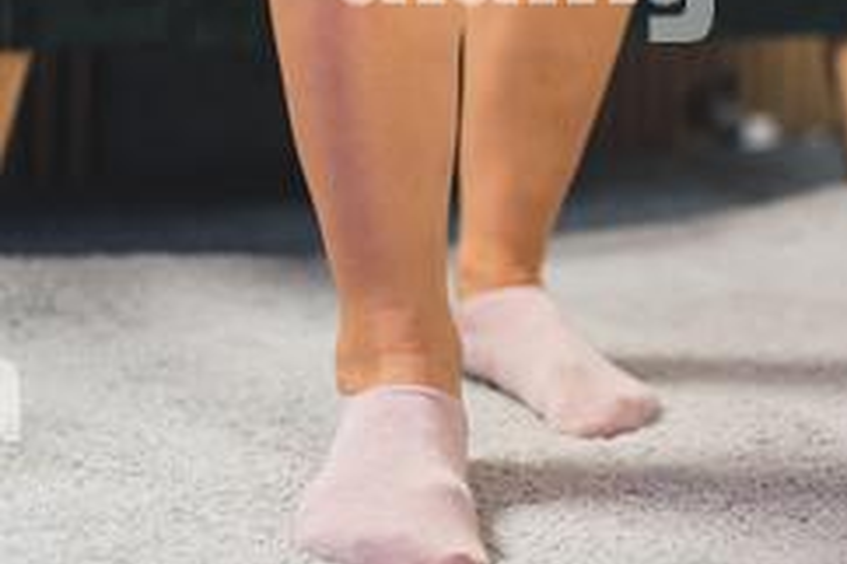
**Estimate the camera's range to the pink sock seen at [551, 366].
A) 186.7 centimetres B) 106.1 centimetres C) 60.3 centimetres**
A) 186.7 centimetres

